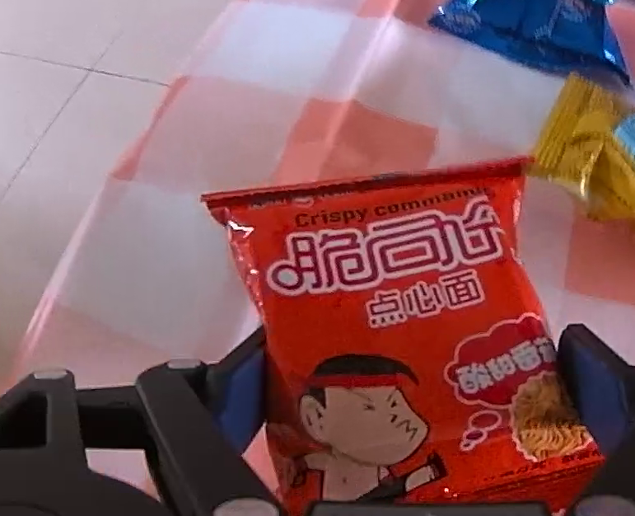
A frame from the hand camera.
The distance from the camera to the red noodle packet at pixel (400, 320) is 12.8 cm.
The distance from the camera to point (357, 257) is 13.5 cm.
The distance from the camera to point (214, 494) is 6.9 cm.
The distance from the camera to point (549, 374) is 12.1 cm.
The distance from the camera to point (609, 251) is 19.3 cm.
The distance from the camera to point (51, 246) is 56.2 cm.
